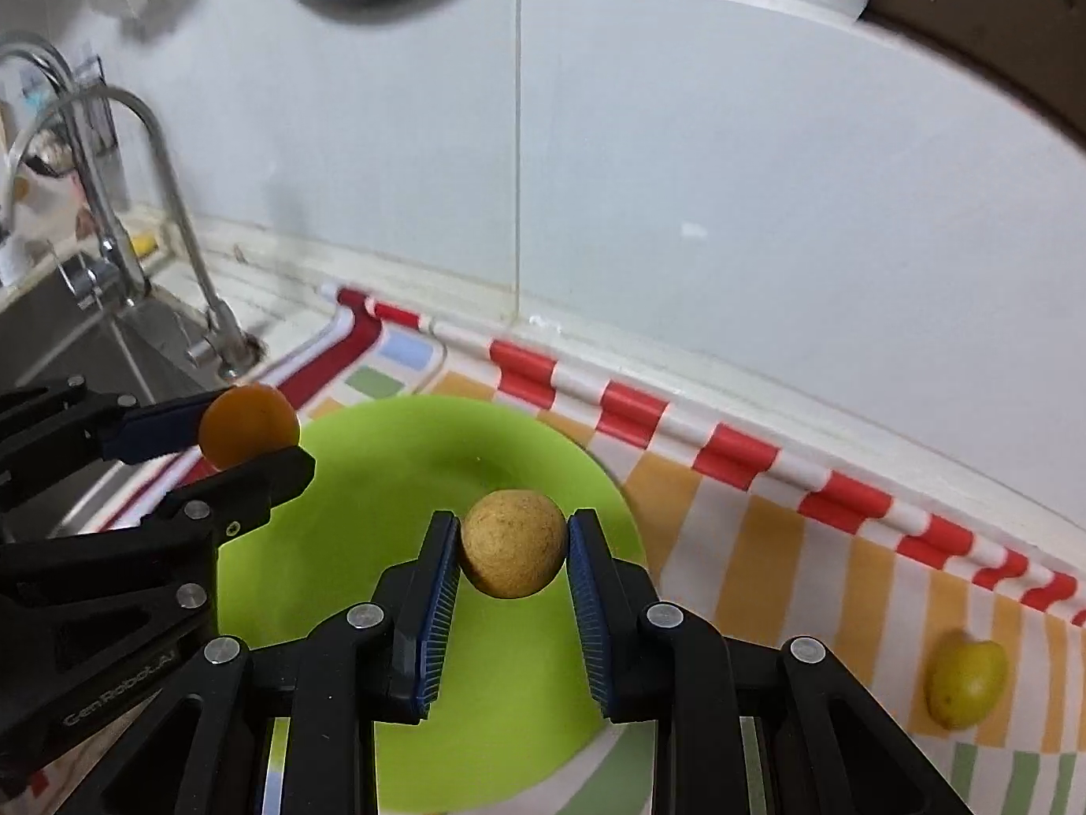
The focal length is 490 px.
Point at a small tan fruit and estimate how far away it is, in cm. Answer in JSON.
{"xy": [513, 550], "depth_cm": 10.5}
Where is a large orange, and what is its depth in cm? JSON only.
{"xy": [250, 422], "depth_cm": 13.9}
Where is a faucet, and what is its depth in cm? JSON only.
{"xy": [228, 340], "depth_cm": 34.3}
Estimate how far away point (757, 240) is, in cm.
19.7
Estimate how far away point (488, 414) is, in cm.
27.9
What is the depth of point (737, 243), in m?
0.203
